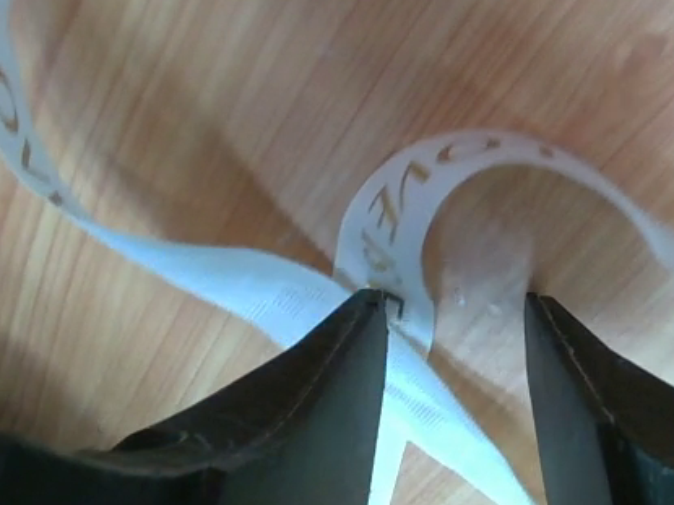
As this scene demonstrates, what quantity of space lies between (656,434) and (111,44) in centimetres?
12.3

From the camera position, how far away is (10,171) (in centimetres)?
16.5

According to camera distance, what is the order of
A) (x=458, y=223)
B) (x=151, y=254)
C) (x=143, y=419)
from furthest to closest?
1. (x=143, y=419)
2. (x=151, y=254)
3. (x=458, y=223)

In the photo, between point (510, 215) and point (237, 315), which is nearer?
point (510, 215)

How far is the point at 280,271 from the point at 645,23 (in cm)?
9.1

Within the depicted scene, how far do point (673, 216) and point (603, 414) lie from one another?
0.220 ft

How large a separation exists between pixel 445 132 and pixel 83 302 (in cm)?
9.8

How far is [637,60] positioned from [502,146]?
30 millimetres

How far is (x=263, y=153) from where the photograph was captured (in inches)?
5.73

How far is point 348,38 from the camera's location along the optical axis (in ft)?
0.423

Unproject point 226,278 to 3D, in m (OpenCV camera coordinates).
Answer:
(-0.024, 0.006, 0.163)

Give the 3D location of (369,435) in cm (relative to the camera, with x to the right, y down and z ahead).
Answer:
(0.6, 3.1, 12.2)

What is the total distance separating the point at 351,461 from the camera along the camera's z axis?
0.104 metres

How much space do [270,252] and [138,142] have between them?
35 mm

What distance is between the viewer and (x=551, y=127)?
0.126 meters

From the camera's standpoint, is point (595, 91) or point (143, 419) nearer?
point (595, 91)

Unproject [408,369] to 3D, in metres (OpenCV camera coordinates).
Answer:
(0.017, 0.027, 0.161)

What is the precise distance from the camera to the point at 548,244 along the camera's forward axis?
5.42 inches

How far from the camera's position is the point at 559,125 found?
0.411 feet

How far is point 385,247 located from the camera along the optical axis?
148 millimetres

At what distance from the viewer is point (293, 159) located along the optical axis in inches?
5.69

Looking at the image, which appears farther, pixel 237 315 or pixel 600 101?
pixel 237 315

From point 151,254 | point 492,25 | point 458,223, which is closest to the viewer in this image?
point 492,25
